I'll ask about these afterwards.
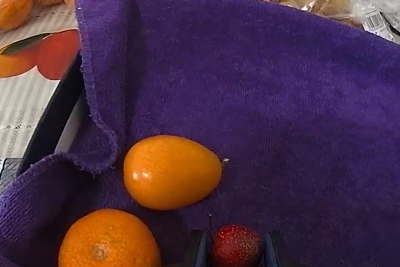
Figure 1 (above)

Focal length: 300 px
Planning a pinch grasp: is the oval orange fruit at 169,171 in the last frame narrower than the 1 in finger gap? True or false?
false
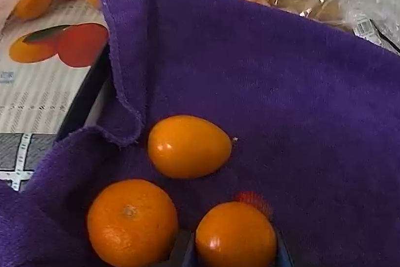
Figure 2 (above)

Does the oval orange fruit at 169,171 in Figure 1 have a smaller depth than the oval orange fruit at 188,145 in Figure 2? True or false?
true
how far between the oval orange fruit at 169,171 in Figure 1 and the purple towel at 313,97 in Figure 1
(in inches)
4.4
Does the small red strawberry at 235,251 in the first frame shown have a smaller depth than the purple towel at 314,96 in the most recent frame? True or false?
true
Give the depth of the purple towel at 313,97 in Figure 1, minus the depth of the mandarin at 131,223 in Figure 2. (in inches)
2.9
